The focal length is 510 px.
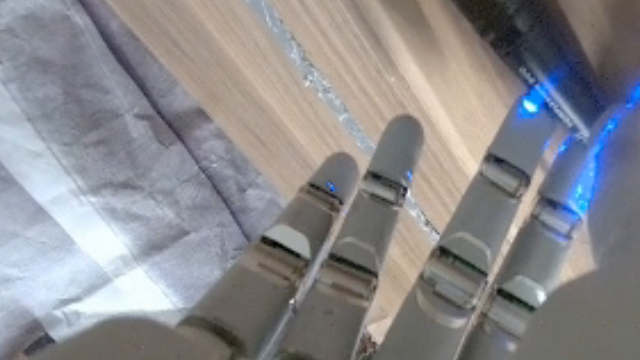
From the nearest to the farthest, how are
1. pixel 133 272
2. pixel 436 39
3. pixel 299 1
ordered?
1. pixel 436 39
2. pixel 299 1
3. pixel 133 272

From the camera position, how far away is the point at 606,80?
124 millimetres

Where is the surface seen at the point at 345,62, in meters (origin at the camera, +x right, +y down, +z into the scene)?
(0.013, -0.046, 0.236)

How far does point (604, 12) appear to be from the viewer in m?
0.117

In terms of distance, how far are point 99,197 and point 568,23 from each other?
1.427 feet

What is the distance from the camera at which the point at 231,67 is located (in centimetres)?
35.6

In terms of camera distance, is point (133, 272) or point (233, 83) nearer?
point (233, 83)

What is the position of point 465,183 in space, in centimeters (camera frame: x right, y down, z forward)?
(6.7, 0.1, 22.5)

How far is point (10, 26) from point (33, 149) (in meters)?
0.084

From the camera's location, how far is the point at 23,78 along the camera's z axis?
46.1 centimetres

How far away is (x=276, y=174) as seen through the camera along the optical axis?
483 millimetres

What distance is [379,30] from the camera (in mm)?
197

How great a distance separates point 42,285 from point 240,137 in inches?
7.93

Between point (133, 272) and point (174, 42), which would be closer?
point (174, 42)

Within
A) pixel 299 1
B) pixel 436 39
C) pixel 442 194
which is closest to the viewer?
pixel 436 39

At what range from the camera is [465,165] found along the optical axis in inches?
8.41

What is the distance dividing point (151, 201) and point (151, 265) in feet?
0.184

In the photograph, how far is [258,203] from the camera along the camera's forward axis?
0.540m

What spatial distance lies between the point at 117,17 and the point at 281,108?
21.3cm

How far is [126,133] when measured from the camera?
1.605ft

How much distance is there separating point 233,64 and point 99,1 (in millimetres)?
190

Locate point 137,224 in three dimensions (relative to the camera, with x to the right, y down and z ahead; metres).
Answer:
(-0.158, 0.041, 0.498)

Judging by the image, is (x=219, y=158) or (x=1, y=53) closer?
(x=1, y=53)
